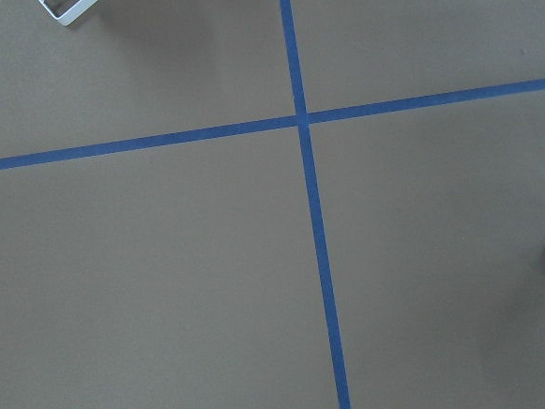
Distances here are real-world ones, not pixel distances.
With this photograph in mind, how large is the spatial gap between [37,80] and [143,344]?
0.859ft

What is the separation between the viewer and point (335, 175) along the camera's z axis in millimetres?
391

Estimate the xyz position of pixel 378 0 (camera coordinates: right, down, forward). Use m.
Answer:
(0.097, -0.186, 0.393)

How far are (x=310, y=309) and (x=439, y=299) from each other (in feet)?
0.377

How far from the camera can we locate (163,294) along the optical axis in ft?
1.297

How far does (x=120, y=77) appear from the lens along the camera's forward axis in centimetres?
40.3

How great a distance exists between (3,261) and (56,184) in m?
0.085

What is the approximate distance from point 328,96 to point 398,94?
0.062 metres

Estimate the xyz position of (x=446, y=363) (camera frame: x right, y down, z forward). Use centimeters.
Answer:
(15.3, 14.0, 38.2)

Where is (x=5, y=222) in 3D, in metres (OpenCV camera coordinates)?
(-0.244, 0.017, 0.404)

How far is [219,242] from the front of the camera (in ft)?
1.293

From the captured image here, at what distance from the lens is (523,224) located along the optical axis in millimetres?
382

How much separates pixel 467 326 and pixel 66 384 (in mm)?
362

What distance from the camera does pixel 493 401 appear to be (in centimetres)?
38.0

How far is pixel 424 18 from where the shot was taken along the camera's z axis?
391 mm

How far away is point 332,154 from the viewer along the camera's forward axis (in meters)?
0.392

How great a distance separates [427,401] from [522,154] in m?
0.235

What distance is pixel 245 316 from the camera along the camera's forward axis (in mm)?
391
